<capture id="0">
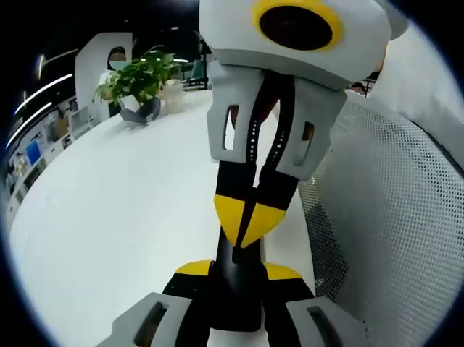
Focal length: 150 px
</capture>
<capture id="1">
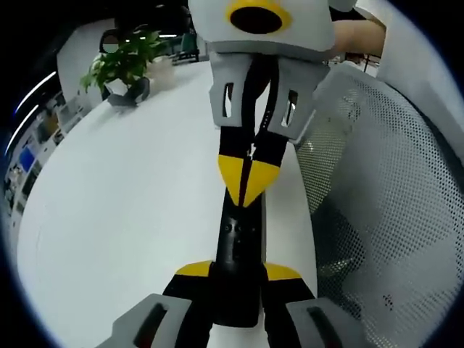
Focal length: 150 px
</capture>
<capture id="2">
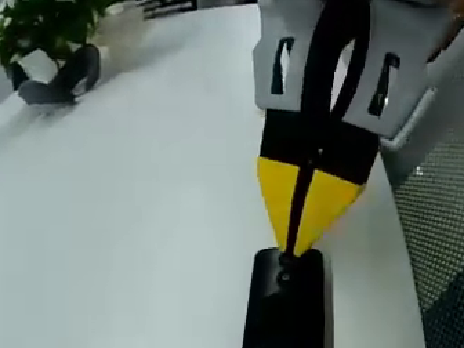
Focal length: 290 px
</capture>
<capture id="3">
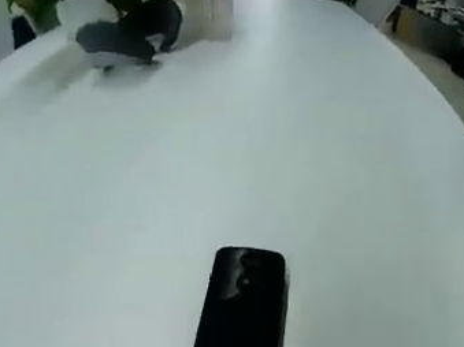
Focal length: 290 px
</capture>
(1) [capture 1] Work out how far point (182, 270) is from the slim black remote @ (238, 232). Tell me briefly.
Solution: Approximately 63 mm.
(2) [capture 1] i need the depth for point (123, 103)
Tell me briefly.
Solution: About 316 mm from the camera.
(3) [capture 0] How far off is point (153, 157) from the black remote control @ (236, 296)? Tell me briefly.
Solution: About 277 mm, straight-line.
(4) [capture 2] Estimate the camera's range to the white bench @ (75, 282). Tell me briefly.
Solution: Roughly 170 mm from the viewpoint.
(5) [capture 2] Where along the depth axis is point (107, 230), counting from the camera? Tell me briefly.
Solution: Looks like 202 mm.
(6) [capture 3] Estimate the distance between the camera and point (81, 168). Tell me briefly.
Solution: Approximately 216 mm.
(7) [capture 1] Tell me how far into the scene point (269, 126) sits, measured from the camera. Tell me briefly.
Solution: About 103 mm from the camera.
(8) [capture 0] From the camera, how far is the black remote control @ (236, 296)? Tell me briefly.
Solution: Roughly 85 mm.
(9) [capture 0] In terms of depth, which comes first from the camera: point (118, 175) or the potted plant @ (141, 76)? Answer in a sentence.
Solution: That's point (118, 175).
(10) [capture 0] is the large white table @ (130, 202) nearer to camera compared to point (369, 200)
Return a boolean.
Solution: False
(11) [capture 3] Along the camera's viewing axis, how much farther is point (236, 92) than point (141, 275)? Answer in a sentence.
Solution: That's about 153 mm.
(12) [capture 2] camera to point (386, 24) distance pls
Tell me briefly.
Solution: Somewhere near 87 mm.
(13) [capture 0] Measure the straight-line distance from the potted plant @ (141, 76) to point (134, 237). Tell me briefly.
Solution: 569 mm or so.
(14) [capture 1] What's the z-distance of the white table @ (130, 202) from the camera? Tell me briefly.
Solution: Close to 160 mm.
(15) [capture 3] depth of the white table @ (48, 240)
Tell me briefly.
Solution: About 165 mm.
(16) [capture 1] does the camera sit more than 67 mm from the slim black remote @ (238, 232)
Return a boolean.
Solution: True
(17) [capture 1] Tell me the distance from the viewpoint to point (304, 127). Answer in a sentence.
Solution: That's 98 mm.
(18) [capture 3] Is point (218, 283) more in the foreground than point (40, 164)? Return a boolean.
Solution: True
